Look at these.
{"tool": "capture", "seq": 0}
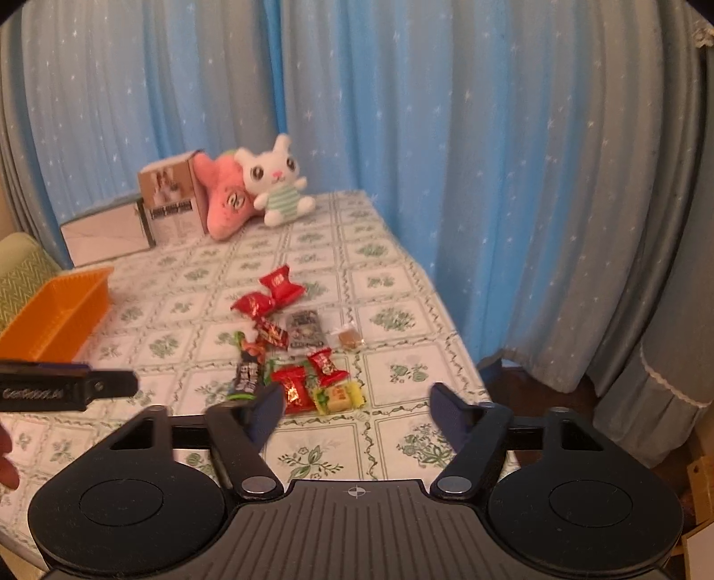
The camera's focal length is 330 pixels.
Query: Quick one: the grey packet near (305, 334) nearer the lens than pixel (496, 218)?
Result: Yes.
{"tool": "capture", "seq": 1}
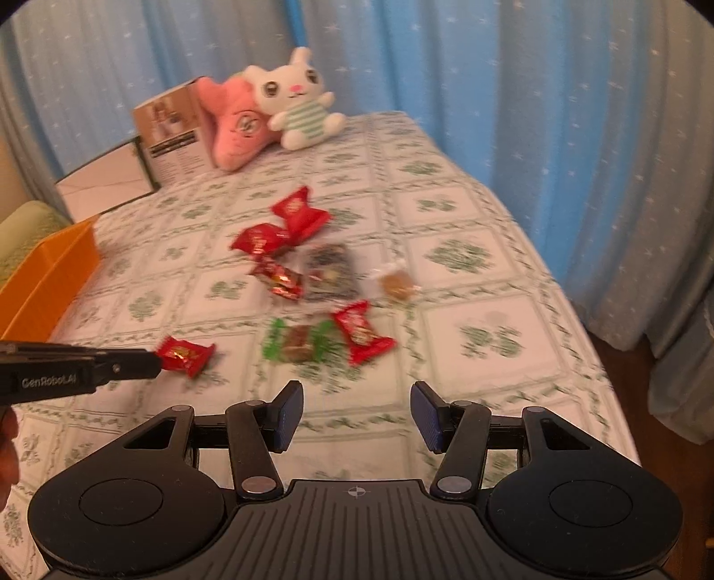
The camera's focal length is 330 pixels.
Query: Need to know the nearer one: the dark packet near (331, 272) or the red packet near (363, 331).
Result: The red packet.
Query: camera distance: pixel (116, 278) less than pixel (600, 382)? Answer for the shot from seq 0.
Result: Yes.
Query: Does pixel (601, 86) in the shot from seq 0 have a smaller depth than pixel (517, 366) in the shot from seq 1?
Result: No.
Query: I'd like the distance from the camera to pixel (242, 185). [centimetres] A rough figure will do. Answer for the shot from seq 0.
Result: Approximately 65 cm.
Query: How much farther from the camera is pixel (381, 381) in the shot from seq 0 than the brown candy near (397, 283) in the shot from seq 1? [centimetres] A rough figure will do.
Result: 9 cm.
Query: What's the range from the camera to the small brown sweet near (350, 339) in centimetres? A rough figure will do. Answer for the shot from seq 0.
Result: Approximately 37 cm.
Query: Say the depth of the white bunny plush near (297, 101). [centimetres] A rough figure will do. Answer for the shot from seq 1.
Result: Approximately 46 cm.
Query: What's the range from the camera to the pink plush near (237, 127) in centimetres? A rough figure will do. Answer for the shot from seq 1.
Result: Approximately 50 cm.
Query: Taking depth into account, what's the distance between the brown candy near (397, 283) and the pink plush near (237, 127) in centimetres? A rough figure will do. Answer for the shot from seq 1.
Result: Approximately 46 cm.
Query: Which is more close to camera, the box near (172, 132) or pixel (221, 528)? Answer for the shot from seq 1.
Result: Pixel (221, 528).
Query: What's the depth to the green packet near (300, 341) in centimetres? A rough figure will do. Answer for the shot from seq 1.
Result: Approximately 21 cm.
